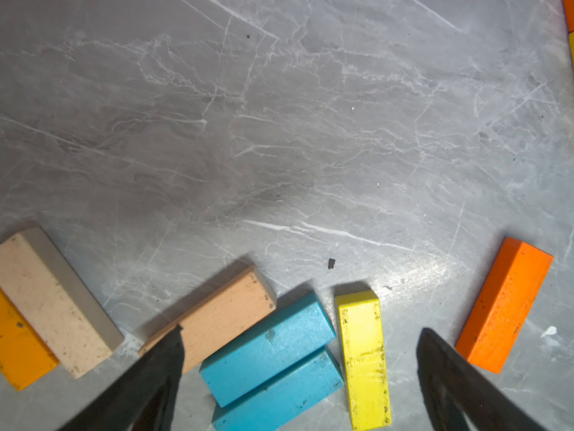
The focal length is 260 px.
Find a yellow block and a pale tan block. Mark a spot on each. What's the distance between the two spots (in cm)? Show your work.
Yellow block: at (360, 309), depth: about 17.2 cm
Pale tan block: at (27, 266), depth: about 15.3 cm
Gap in the image plane: about 20.6 cm
Depth gap = 17.2 - 15.3 = 1.9 cm
Distance = sqrt(gap in the image plane^2 + depth gap^2) = sqrt(20.6^2 + 1.9^2) = 20.7 cm
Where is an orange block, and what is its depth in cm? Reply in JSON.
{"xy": [522, 265], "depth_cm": 18.0}
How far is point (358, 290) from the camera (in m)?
0.187
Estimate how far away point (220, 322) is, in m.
0.165
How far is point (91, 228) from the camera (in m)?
0.168
